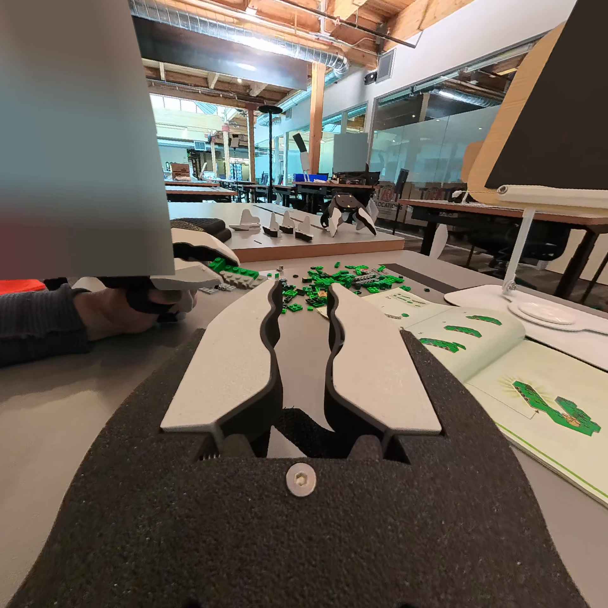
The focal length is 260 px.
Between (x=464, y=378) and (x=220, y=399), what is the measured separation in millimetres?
245

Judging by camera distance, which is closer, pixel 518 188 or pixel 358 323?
pixel 358 323

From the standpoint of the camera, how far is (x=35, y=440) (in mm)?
171

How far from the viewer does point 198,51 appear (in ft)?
12.681

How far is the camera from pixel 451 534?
4.3 cm

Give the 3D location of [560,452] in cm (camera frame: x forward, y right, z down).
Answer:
(17.8, 17.9, 10.4)

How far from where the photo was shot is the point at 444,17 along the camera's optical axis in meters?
3.654

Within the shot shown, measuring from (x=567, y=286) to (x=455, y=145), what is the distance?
3434 millimetres

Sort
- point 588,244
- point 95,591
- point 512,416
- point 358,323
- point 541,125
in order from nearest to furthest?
1. point 95,591
2. point 358,323
3. point 512,416
4. point 541,125
5. point 588,244

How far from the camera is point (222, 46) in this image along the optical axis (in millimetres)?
3915

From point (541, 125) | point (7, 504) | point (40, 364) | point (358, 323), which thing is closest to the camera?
point (358, 323)

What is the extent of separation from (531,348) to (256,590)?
36.8cm

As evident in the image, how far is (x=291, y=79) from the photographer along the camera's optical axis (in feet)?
14.936

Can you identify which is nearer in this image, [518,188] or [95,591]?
[95,591]

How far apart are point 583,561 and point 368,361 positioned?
0.168 metres

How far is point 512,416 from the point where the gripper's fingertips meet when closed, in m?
0.203

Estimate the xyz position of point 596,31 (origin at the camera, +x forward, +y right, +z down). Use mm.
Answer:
(307, 351, -327)

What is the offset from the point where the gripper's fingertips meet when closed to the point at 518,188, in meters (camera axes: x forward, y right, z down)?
(0.198, 0.287, -0.144)

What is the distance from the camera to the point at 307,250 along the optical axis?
0.607 metres

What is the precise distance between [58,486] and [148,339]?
153 mm

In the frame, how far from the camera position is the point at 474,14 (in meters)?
3.331

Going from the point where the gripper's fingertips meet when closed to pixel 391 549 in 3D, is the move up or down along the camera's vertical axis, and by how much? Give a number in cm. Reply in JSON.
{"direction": "down", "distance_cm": 4.9}

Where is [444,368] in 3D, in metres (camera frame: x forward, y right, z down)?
(0.079, 0.043, 0.020)

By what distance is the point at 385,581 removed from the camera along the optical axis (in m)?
0.038

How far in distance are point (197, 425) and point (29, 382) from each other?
26.2 cm

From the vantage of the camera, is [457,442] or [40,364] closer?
[457,442]

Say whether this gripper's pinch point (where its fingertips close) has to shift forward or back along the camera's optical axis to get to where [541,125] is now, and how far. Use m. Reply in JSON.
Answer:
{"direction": "forward", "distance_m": 0.198}
